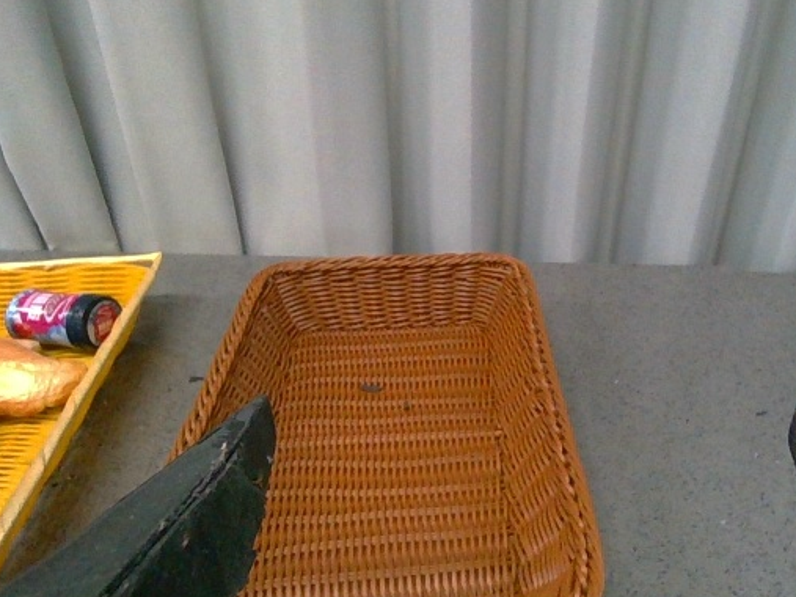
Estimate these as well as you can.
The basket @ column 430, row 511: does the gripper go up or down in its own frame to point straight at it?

Go down.

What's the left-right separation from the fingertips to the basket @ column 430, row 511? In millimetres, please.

It's 33 millimetres to the left.

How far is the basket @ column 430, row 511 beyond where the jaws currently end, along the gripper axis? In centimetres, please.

Still 20 centimetres.

